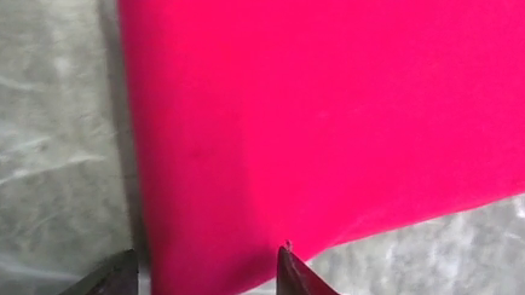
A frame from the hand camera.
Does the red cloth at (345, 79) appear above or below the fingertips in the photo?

above

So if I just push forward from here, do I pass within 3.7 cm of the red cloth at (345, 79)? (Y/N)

N

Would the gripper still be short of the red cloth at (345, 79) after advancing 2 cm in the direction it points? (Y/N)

Y

